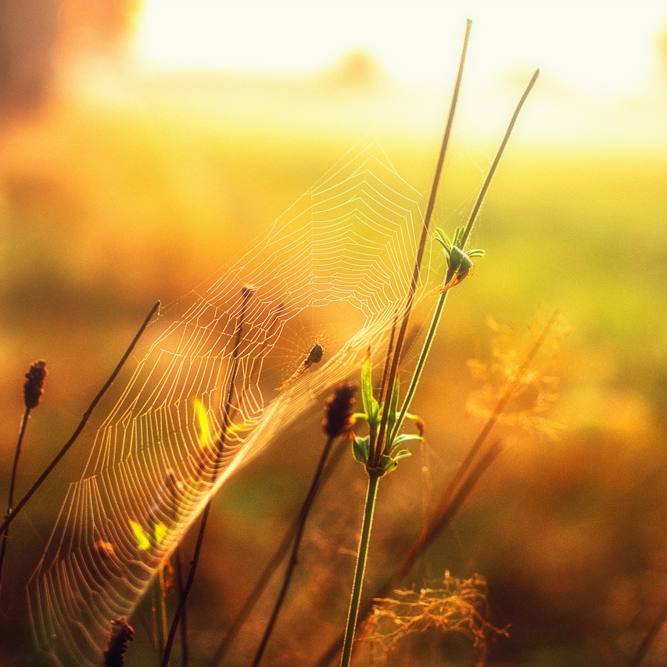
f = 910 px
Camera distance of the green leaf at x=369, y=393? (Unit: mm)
From the viewpoint of this photo, the green leaf at x=369, y=393 is 350 mm away.
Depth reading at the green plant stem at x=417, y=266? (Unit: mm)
In camera coordinates, the green plant stem at x=417, y=266 has a depth of 309 mm.
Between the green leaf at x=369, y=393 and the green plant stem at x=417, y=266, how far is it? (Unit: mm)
The straight-line distance between the green plant stem at x=417, y=266 and the green leaf at x=369, y=393 is 63 mm.
